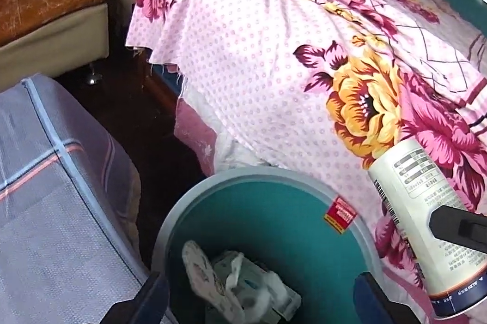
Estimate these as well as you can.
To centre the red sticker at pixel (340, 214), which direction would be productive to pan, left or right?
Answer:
right
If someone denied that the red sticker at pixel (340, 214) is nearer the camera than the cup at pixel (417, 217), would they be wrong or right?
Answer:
right
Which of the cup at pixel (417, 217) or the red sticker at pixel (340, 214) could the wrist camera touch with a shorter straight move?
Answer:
the cup
